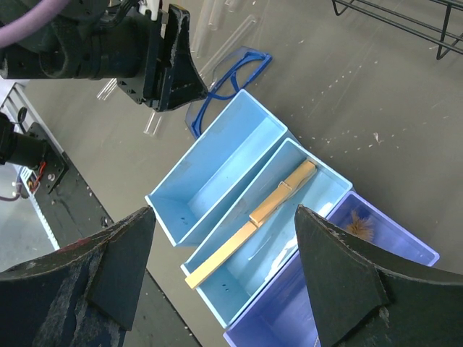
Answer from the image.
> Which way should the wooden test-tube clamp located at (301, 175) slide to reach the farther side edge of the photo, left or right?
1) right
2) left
2
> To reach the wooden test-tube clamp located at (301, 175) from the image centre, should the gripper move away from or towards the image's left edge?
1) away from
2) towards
1
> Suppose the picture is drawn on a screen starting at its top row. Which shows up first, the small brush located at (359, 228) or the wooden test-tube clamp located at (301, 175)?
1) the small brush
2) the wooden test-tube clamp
2
